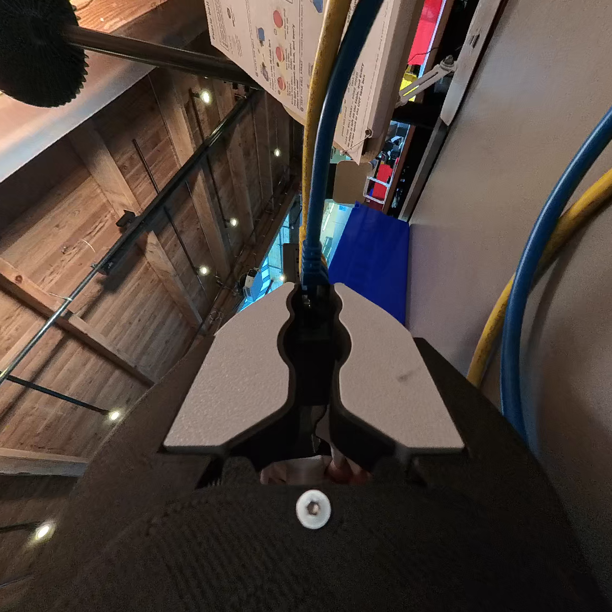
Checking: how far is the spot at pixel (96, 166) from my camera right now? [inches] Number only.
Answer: 110.7
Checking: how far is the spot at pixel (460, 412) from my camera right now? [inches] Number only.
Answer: 2.8
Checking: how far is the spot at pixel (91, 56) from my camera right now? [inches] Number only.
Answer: 66.7
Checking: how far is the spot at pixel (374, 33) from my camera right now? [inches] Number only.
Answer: 13.0
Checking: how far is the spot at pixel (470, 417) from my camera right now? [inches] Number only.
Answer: 2.7
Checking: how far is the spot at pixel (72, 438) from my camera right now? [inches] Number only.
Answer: 142.8
